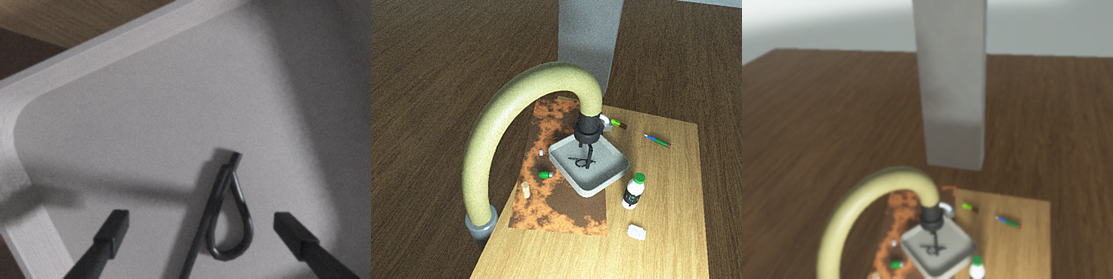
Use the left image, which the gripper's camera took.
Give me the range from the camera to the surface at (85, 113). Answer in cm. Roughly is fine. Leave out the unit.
13
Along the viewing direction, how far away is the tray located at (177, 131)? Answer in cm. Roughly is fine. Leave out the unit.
13
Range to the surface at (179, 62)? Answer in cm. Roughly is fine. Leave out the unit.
13
